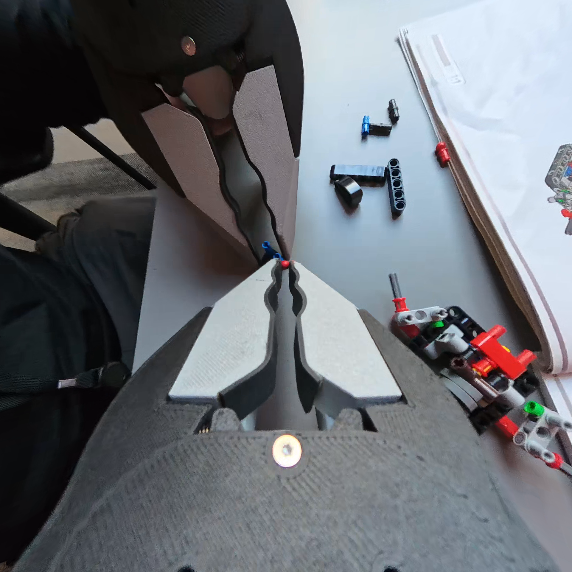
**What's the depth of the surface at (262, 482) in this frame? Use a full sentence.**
The surface at (262, 482) lies at roughly 45 millimeters from the camera.

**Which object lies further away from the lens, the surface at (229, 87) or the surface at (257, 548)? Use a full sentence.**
Between the surface at (229, 87) and the surface at (257, 548), the object deeper in the scene is the surface at (229, 87).

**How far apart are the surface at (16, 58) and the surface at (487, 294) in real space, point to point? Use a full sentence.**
The surface at (16, 58) and the surface at (487, 294) sit about 394 millimeters from each other.

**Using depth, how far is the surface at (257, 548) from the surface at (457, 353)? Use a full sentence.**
The direct distance between the surface at (257, 548) and the surface at (457, 353) works out to 126 millimeters.

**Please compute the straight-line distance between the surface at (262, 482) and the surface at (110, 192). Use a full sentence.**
Measured in 3D, the distance from the surface at (262, 482) to the surface at (110, 192) is 1428 millimeters.

